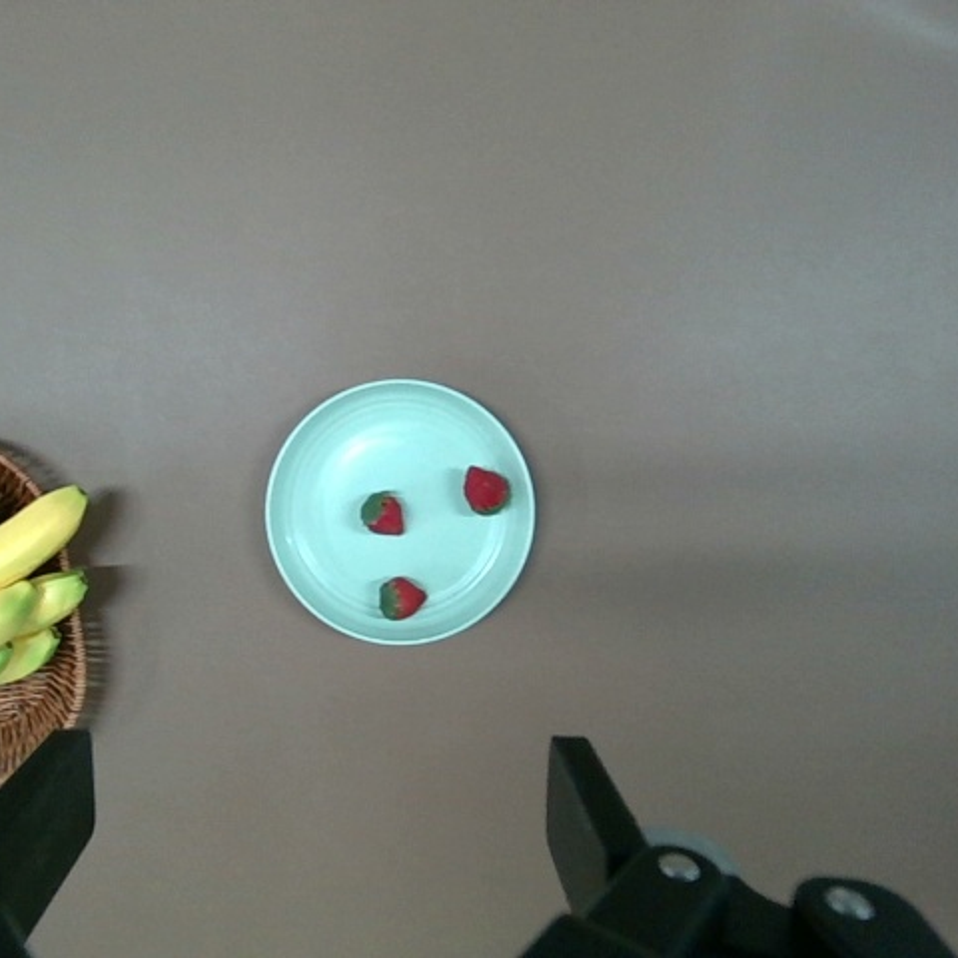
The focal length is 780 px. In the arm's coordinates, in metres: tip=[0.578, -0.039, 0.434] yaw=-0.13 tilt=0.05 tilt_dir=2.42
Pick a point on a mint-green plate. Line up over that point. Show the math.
Mint-green plate: at (408, 438)
Going straight down, the gripper lands at: (382, 534)
Error right in the image: about 0.021 m
Error up in the image: about 0.074 m
Image right, in the arm's axes = (cos(yaw), sin(yaw)) = (cos(-0.13), sin(-0.13)) = (0.992, -0.130)
Image up, in the arm's axes = (-sin(yaw), cos(yaw)) = (0.130, 0.992)
Move = error right * image right + error up * image up = 0.021 * (0.992, -0.130) + 0.074 * (0.130, 0.992) = (0.030, 0.071) m
Target = tip + move = (0.578, -0.039) + (0.030, 0.071) = (0.608, 0.032) m
Distance to move = sqrt(0.030^2 + 0.071^2) = 0.077 m
Lined up before the move (within 0.02 m)? 0.077 >= 0.02, so no
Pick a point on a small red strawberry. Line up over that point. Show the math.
Small red strawberry: at (487, 489)
Going straight down, the gripper lands at: (382, 534)
Error right in the image: about 0.078 m
Error up in the image: about 0.035 m
Image right, in the arm's axes = (cos(yaw), sin(yaw)) = (cos(-0.13), sin(-0.13)) = (0.992, -0.130)
Image up, in the arm's axes = (-sin(yaw), cos(yaw)) = (0.130, 0.992)
Move = error right * image right + error up * image up = 0.078 * (0.992, -0.130) + 0.035 * (0.130, 0.992) = (0.082, 0.025) m
Target = tip + move = (0.578, -0.039) + (0.082, 0.025) = (0.660, -0.014) m
Distance to move = sqrt(0.082^2 + 0.025^2) = 0.086 m
Lined up before the move (within 0.02 m)? 0.086 >= 0.02, so no
